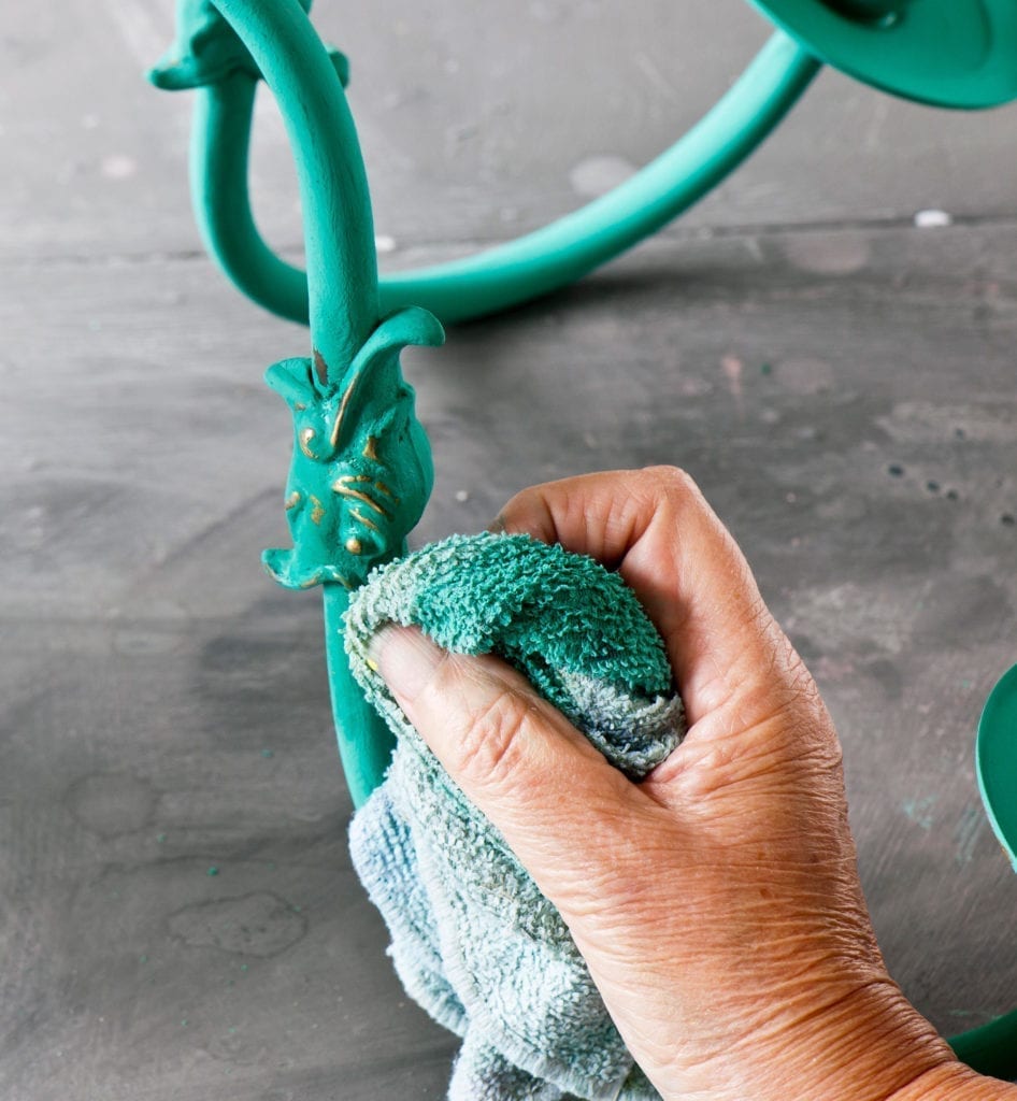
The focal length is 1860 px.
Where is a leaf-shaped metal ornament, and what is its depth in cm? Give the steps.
Pixel: (353, 457)
Opposite edges: (326, 581), (391, 314)
Size in pixels = √((391 - 326)² + (581 - 314)²) = 275 px
Actual size ≈ 7.0 cm
Distance = focal length · actual size / size in pixels = 1860 · 7.0 / 275 = 47.3 cm
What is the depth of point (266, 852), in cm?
60.9
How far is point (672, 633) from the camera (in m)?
0.465
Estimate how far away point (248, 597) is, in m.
0.686
